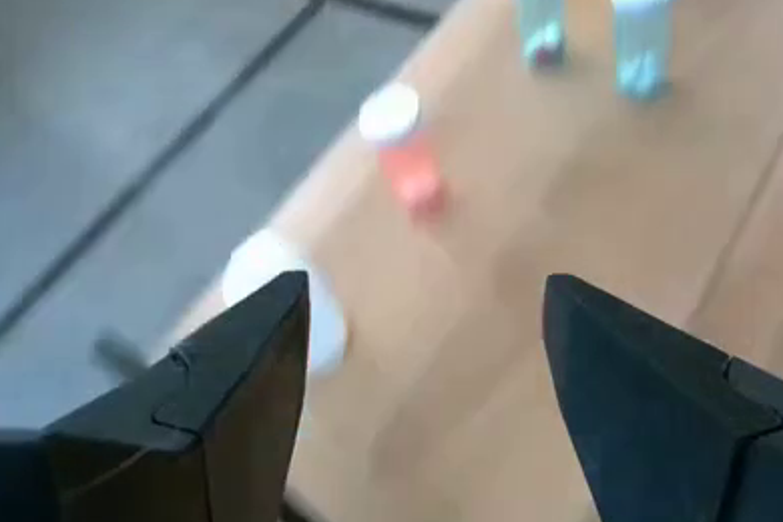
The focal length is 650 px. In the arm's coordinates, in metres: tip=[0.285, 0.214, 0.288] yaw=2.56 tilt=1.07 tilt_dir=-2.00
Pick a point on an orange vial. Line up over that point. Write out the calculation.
Orange vial: at (390, 107)
Going straight down, the gripper lands at: (534, 519)
Error right in the image ≈ -0.032 m
Error up in the image ≈ 0.151 m
Image right, in the arm's axes = (cos(yaw), sin(yaw)) = (cos(2.56), sin(2.56)) = (-0.836, 0.549)
Image up, in the arm's axes = (-sin(yaw), cos(yaw)) = (-0.549, -0.836)
Move = error right × image right + error up × image up = -0.032 × (-0.836, 0.549) + 0.151 × (-0.549, -0.836) = (-0.056, -0.144) m
Target = tip + move = (0.285, 0.214) + (-0.056, -0.144) = (0.229, 0.070) m
Distance to move = √((-0.056)² + (-0.144)²) = 0.155 m
Lined up to begin with (within 0.02 m)? 0.155 ≥ 0.02, so no
